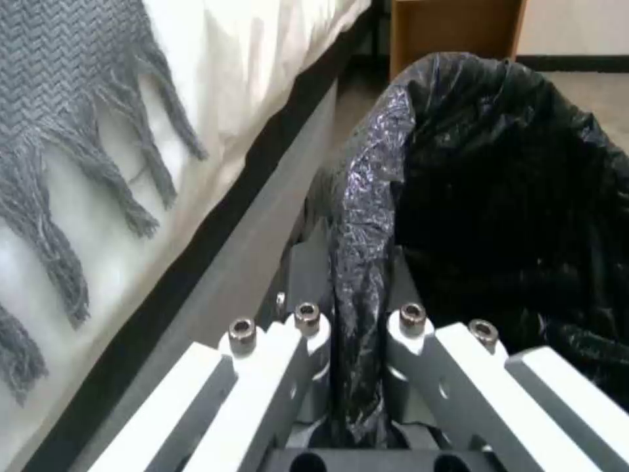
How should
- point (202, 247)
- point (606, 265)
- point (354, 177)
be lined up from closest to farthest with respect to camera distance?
1. point (354, 177)
2. point (606, 265)
3. point (202, 247)

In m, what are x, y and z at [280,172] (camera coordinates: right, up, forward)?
(-0.069, 0.096, 0.647)

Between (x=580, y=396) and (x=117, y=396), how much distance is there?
411 millimetres

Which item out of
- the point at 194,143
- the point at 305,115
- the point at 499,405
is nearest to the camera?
the point at 499,405

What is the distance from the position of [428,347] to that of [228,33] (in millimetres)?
366

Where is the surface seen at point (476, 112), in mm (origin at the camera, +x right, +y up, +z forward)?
(83, 48, 164)

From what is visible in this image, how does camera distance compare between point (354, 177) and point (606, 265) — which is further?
point (606, 265)

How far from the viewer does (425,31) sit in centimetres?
129.7

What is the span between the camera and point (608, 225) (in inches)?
7.01

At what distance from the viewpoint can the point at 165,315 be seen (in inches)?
15.80

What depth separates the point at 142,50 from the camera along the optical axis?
271 mm

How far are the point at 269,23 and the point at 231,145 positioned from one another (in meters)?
0.136

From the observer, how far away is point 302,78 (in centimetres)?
66.8

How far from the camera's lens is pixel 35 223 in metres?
0.207

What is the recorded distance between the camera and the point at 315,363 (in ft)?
0.283

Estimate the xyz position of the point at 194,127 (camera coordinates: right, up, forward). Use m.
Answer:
(-0.122, 0.082, 0.326)

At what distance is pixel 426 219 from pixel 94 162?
0.238 m

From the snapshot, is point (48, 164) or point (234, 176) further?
point (234, 176)

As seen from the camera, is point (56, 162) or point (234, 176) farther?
point (234, 176)

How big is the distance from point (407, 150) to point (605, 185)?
131mm

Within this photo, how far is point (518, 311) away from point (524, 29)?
53.08 inches

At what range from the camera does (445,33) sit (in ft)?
4.145

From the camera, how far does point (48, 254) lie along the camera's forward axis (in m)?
0.212
